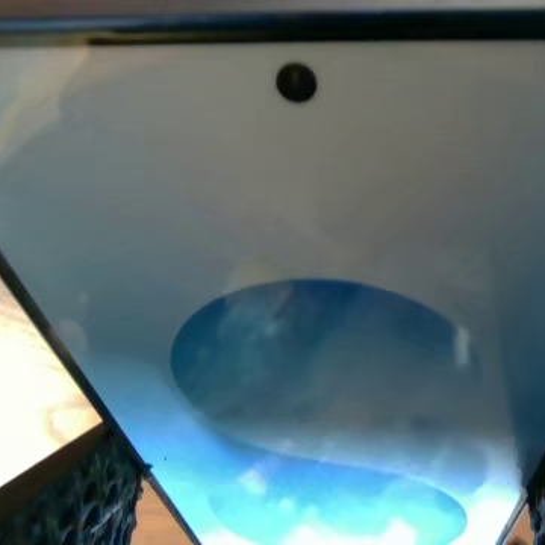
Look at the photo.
<question>Does the phone seen at (329, 217) lie closer than 11 cm to the tips of the claw?</question>
<answer>Yes</answer>
